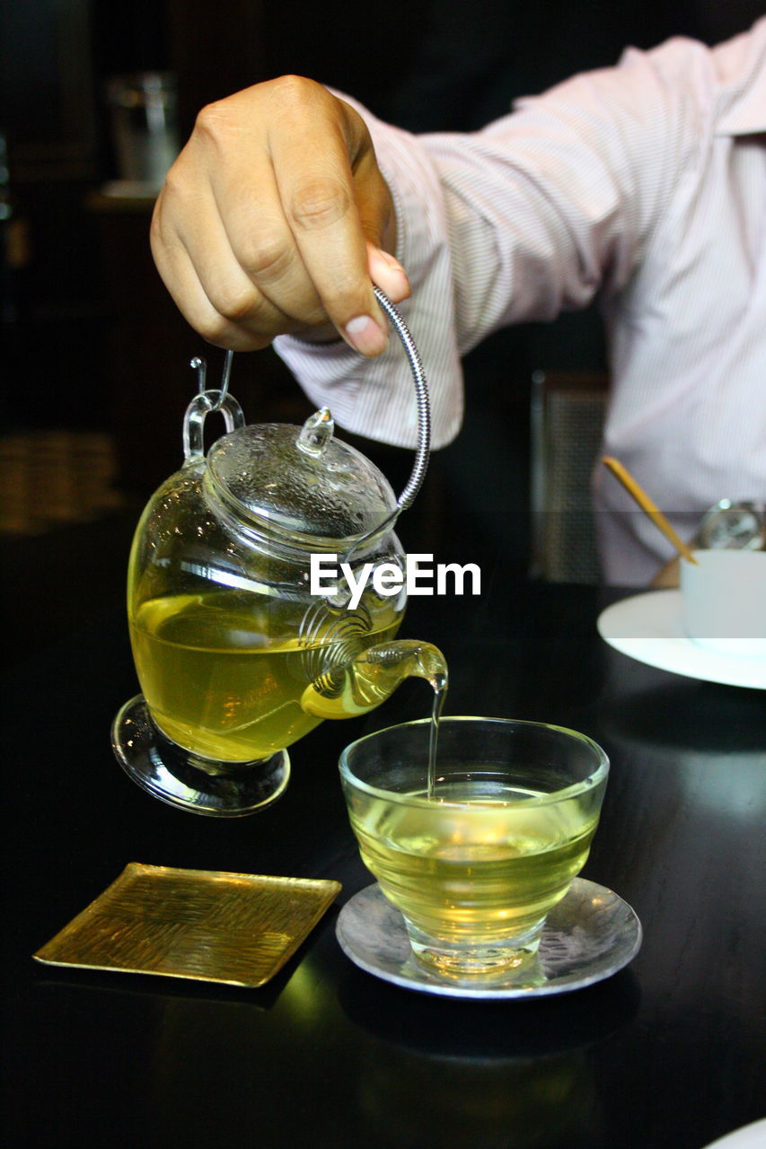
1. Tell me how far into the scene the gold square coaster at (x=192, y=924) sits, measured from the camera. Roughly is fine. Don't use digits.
sixty-two centimetres
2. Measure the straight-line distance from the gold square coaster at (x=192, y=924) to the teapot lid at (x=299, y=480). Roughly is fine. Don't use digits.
sixteen centimetres
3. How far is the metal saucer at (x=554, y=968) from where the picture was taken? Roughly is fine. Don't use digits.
fifty-eight centimetres
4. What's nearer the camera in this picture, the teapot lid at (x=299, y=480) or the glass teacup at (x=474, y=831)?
the glass teacup
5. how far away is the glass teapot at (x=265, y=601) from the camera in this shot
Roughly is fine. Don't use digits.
sixty-five centimetres
